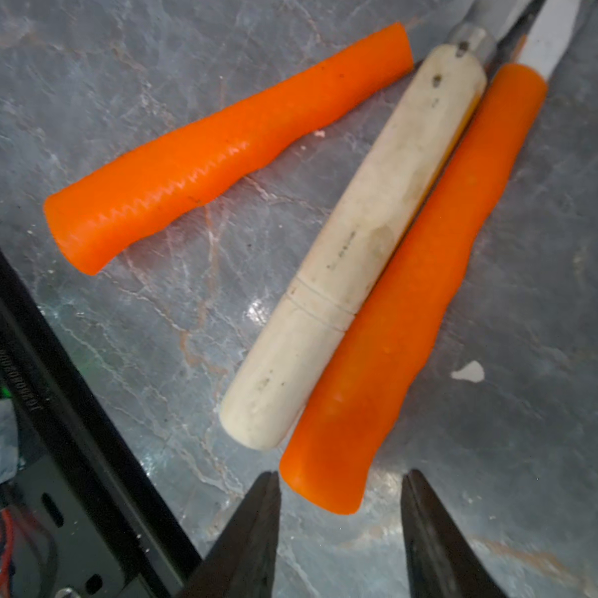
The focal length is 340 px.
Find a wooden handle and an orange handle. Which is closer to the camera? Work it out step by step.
Wooden handle: pixel (367, 223), depth ≈ 9.9 cm
Orange handle: pixel (121, 204), depth ≈ 12.4 cm
Depths: 9.9 < 12.4
Closer: wooden handle
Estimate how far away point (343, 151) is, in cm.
12.4
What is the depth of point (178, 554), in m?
0.148
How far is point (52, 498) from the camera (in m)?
0.148
